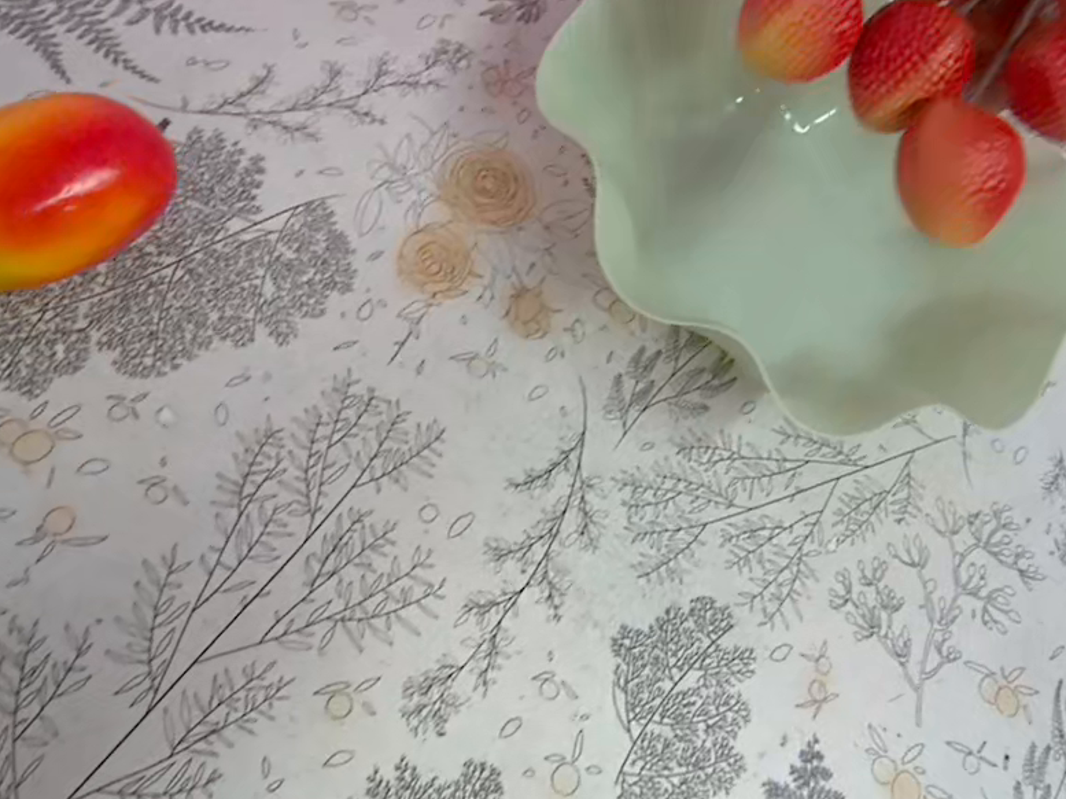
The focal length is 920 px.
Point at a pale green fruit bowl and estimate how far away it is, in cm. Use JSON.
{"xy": [753, 235], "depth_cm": 39.2}
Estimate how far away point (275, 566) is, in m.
0.284
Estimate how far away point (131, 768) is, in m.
0.252
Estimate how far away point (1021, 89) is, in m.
0.256
